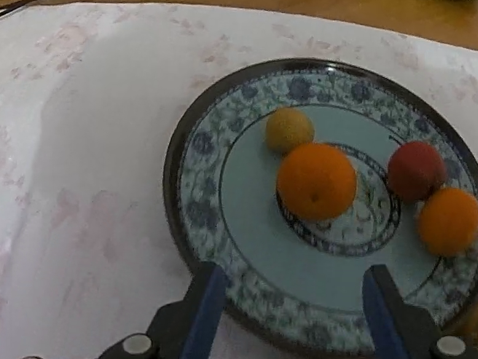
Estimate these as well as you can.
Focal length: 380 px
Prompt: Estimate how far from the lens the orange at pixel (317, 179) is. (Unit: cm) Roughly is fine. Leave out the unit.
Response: 16

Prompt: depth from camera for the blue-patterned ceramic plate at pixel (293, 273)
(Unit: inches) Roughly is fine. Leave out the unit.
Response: 7

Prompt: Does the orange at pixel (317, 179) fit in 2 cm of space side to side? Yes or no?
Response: no

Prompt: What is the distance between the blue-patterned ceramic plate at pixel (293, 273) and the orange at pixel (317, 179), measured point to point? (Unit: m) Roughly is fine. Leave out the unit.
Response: 0.04

